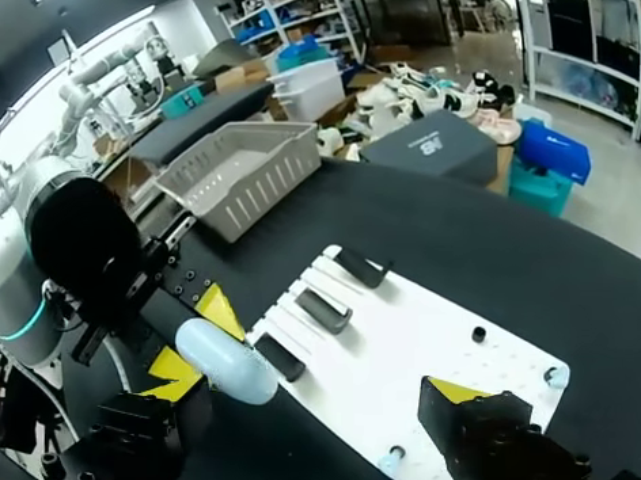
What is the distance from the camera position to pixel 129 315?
156 mm

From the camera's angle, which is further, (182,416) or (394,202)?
(394,202)

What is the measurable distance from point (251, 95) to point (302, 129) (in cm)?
99.6

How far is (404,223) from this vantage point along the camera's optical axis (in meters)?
0.346

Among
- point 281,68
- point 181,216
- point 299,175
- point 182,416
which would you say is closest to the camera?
point 182,416

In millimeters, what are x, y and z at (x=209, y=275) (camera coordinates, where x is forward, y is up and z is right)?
(400, -51, -164)

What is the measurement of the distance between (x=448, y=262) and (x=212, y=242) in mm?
362

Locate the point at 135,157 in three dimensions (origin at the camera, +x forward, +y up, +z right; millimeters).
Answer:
(1540, 576, -1194)

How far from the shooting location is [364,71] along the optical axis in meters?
2.557

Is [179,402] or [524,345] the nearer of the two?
[179,402]

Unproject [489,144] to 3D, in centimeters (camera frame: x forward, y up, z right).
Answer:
(61.3, 25.7, 42.7)

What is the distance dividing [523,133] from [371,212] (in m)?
1.030

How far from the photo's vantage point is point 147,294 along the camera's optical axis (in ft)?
0.563

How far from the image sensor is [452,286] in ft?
0.869

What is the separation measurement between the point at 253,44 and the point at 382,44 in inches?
85.43

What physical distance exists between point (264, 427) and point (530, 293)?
294mm

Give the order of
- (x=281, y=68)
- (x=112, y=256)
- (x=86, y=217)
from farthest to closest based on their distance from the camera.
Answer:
(x=281, y=68) → (x=112, y=256) → (x=86, y=217)

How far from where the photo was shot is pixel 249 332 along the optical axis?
0.306m

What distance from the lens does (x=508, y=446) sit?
0.145 ft

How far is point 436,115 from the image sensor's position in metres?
0.716

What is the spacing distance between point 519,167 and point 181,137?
1.520 meters

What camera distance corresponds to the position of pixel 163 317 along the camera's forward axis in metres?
0.154

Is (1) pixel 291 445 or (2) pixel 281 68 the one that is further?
(2) pixel 281 68
